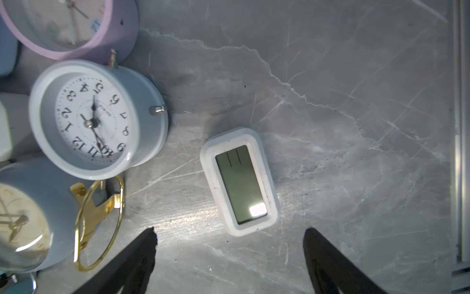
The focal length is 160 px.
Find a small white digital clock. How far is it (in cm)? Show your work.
Position in the image: (240, 182)
Edge pixels: (224, 132), (257, 229)
Apparent span = sqrt((257 - 224)^2 + (229 - 132)^2) = 102 px
Real span ≈ 8.8 cm
Distance = focal length * real span / apparent span = 160 * 8.8 / 102 = 13.8 cm
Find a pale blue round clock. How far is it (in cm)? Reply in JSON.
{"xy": [99, 119], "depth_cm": 12.6}
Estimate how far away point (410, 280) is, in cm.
19.7
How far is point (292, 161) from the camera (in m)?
0.172
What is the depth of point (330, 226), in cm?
18.5
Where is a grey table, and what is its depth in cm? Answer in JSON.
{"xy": [356, 102], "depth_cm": 16.3}
